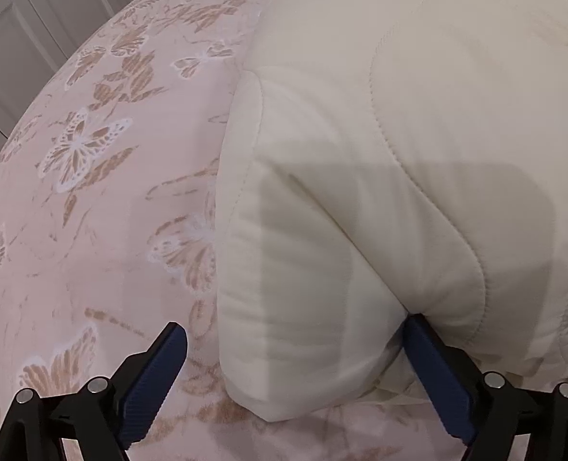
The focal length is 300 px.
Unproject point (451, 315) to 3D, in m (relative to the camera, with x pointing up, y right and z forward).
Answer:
(-0.030, 0.059, 0.090)

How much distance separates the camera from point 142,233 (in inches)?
6.88

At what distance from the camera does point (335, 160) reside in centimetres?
8.0

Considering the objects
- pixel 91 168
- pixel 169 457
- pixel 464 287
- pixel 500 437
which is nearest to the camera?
pixel 500 437

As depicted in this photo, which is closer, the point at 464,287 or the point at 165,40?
the point at 464,287

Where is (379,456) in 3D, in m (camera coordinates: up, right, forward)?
(-0.107, 0.045, 0.105)

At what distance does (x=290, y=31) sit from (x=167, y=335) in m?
0.125

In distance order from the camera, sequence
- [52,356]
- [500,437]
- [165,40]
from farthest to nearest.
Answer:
[165,40] → [52,356] → [500,437]

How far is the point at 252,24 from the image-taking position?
27.9 centimetres

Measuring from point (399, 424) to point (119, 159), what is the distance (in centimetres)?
25.8

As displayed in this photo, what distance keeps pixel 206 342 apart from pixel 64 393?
4.45 inches

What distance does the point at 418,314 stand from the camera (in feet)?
0.324

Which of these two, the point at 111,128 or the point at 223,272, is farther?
the point at 111,128

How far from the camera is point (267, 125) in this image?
8.6 cm

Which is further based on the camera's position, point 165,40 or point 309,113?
point 165,40

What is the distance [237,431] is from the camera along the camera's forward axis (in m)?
0.119

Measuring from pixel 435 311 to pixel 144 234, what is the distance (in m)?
0.167

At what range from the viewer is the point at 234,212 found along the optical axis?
8.9 cm

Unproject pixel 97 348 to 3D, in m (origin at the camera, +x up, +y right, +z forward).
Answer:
(-0.070, -0.114, 0.143)

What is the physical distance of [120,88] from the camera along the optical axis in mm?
258

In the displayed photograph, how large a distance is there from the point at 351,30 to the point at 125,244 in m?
0.173

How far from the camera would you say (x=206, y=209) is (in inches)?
6.96
